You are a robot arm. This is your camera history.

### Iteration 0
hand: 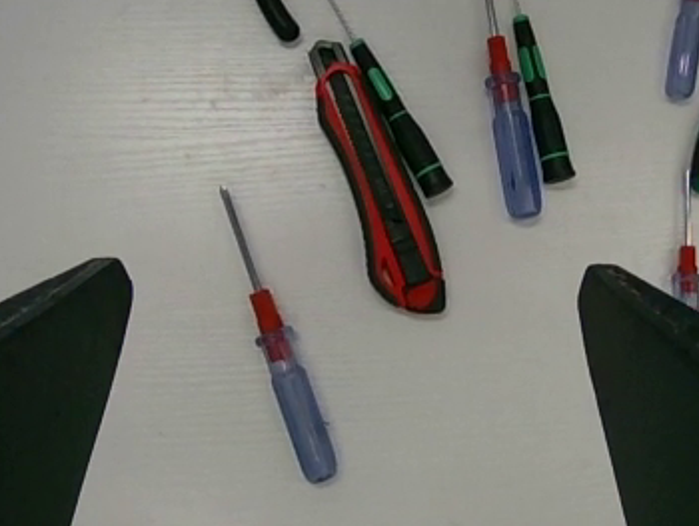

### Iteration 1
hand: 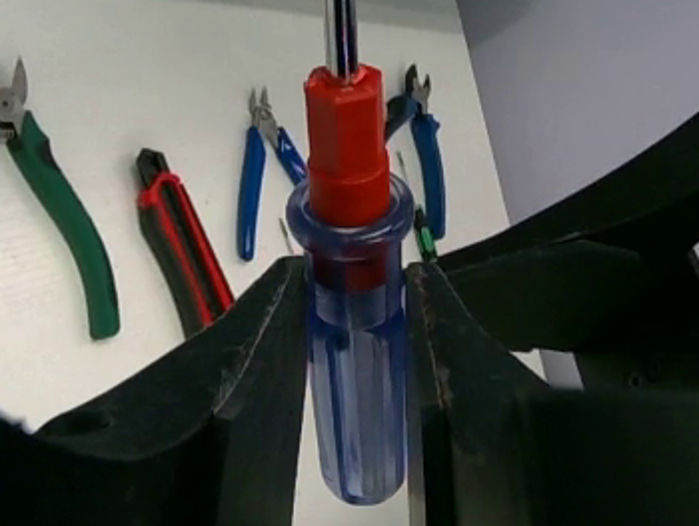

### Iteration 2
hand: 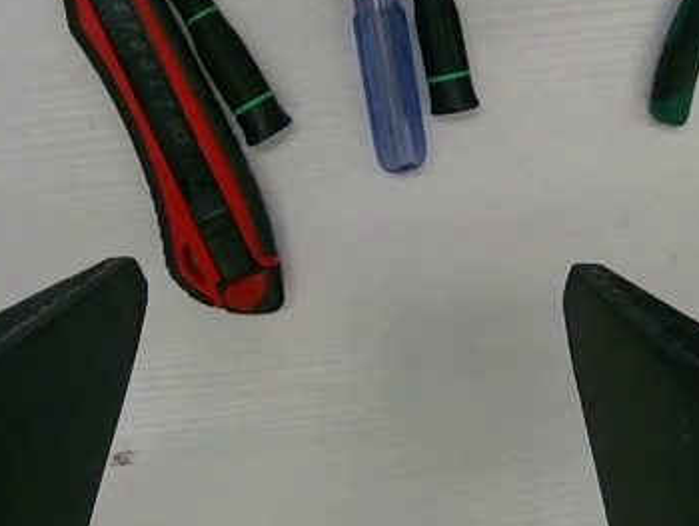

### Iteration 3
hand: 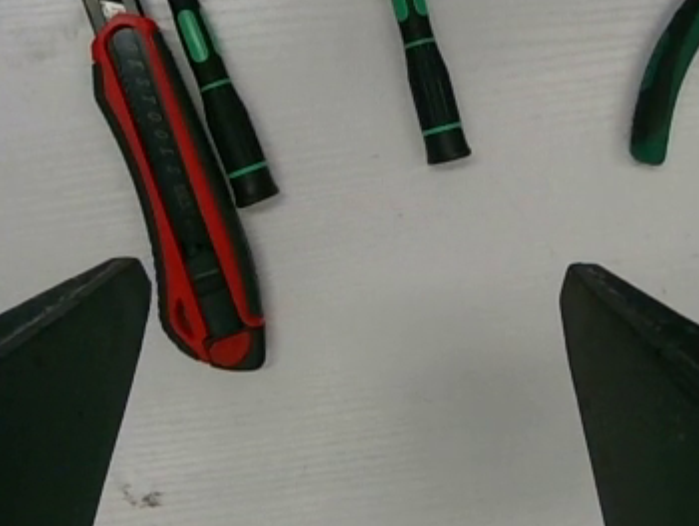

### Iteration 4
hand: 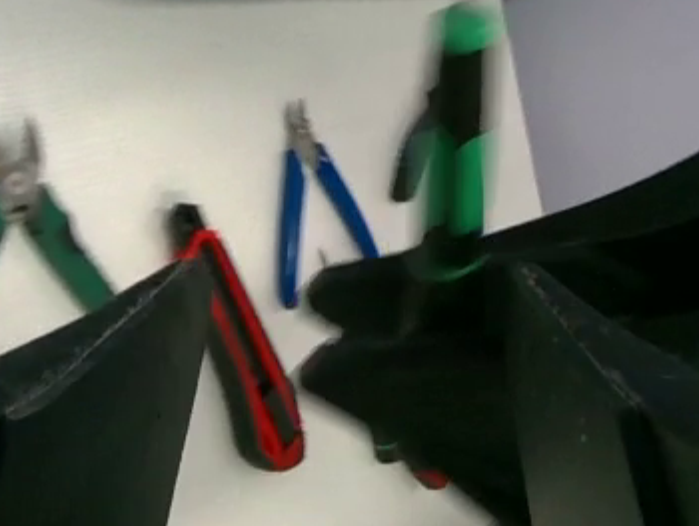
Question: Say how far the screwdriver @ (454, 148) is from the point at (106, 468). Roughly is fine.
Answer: Around 7 cm.

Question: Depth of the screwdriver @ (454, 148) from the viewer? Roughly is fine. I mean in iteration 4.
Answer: 13 cm, roughly.

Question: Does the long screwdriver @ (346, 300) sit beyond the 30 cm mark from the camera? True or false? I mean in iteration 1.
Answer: false

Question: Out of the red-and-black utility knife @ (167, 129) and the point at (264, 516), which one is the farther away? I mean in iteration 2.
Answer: The point at (264, 516) is deeper.

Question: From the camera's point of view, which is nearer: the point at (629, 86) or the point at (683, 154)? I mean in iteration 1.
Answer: That's the point at (683, 154).

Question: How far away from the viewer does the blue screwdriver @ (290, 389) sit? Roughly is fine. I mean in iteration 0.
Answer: 41 cm.

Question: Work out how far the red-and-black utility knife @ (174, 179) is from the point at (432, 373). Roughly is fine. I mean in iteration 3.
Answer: The distance is about 13 cm.

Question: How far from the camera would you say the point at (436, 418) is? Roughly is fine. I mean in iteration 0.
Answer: That's 43 cm.

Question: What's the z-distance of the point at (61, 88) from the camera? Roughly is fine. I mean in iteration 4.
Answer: 34 cm, roughly.

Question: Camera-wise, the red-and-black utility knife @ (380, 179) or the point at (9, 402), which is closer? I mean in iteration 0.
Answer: The point at (9, 402) is closest.

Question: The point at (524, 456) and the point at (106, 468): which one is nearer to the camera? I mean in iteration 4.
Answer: The point at (106, 468) is in front.

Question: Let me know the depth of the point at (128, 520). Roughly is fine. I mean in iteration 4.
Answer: Depth: 11 cm.

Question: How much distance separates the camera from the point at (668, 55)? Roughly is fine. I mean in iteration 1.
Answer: It's about 71 cm away.

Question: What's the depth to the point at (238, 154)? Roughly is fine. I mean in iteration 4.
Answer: 43 cm or so.

